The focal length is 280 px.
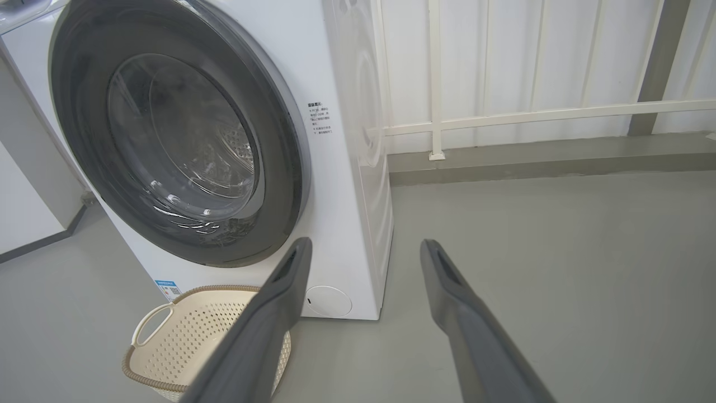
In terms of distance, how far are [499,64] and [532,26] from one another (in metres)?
0.15

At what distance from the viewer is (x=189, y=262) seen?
61.3 centimetres

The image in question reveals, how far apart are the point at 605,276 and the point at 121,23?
3.261 feet

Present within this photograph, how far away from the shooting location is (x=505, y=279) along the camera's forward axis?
2.112ft

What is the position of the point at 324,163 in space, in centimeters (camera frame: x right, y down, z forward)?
(-4.9, -5.6, 42.8)

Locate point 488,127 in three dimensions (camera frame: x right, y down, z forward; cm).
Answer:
(53.3, -29.2, 110.6)

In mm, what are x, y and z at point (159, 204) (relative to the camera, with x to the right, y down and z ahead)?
(-389, 10, 538)

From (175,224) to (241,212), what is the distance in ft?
0.51

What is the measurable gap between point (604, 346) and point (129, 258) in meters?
1.38

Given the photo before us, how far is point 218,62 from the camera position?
36.1cm

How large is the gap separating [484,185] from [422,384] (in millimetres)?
799

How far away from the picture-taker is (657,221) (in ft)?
2.32

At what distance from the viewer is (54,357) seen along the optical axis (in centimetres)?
65.4

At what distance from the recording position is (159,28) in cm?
35.8

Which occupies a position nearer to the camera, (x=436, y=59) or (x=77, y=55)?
(x=77, y=55)

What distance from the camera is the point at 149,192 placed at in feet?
1.76

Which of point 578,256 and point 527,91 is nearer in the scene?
point 578,256

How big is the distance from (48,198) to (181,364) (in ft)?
3.78

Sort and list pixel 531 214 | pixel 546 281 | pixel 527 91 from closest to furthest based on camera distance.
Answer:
pixel 546 281 → pixel 531 214 → pixel 527 91

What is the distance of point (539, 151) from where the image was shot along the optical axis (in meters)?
1.05

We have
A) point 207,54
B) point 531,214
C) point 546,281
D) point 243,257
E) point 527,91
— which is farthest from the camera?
point 527,91

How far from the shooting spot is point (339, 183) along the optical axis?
439 mm

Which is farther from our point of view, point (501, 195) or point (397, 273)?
point (501, 195)
